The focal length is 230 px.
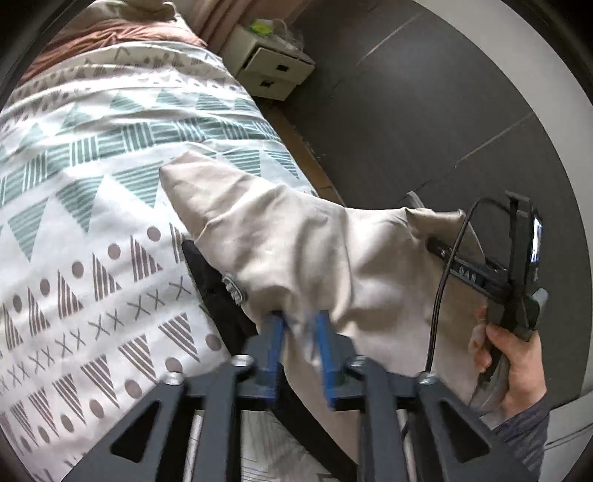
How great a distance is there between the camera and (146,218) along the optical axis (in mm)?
192

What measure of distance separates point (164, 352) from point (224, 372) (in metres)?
0.13

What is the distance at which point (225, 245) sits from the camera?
0.12m

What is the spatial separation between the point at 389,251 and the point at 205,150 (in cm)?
26.6

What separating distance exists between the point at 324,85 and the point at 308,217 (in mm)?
1291

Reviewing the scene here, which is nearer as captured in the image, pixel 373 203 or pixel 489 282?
pixel 489 282

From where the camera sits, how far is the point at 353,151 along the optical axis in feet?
3.57

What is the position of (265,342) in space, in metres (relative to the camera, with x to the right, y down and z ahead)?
(-0.014, 0.036, 0.092)

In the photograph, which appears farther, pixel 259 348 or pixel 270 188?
pixel 270 188

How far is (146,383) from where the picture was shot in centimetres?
13.5

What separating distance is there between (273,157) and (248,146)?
0.151ft

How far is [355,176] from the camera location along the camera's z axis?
113.5cm

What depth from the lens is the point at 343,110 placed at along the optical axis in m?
1.02

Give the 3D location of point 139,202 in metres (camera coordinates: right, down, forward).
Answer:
(-0.166, -0.059, 0.193)

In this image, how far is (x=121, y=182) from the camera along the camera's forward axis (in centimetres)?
18.6

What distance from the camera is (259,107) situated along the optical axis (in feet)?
3.77

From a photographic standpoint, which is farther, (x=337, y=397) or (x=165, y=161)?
(x=165, y=161)
